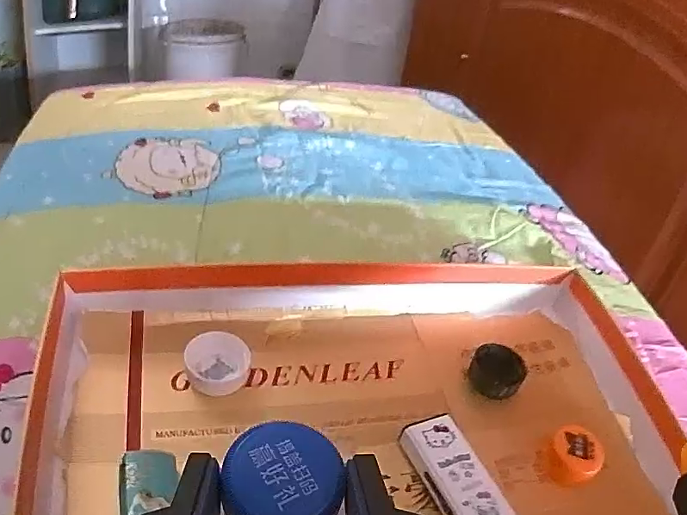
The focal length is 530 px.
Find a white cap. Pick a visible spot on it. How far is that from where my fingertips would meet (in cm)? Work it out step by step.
Where the fingertips would meet: at (286, 469), depth ≈ 13.1 cm
White cap: at (215, 362), depth ≈ 24.2 cm
Forward = object depth - fingertip depth = 24.2 - 13.1 = 11.1 cm
Right of the fingertips ≈ -3.3 cm
Down from the fingertips ≈ -2.0 cm
Total distance = √(forward² + right² + down²) = √(11.1² + (-3.3)² + (-2.0)²) = 11.8 cm
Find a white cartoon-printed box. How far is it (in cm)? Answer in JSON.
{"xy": [467, 496], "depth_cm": 20.0}
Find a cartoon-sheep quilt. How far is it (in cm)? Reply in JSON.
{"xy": [260, 190], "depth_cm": 37.9}
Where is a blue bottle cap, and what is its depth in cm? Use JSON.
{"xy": [283, 500], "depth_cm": 11.5}
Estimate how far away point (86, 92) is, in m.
0.521
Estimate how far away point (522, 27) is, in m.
0.664
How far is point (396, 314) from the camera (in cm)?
29.3
